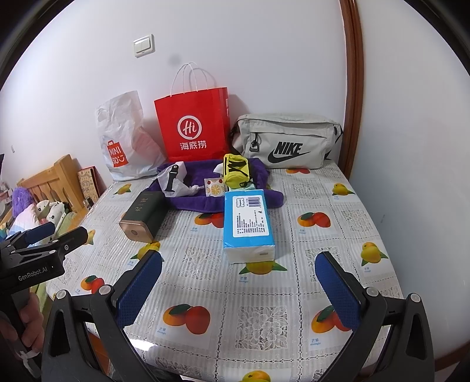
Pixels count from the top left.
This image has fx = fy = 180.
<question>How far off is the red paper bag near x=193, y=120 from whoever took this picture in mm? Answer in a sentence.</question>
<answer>Its depth is about 534 mm.</answer>
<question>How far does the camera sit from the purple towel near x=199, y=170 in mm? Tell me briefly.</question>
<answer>612 mm, roughly.</answer>
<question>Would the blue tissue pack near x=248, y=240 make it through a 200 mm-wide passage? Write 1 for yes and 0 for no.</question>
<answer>1</answer>
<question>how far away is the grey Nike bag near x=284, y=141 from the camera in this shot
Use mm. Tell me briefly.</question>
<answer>Looks like 548 mm.</answer>
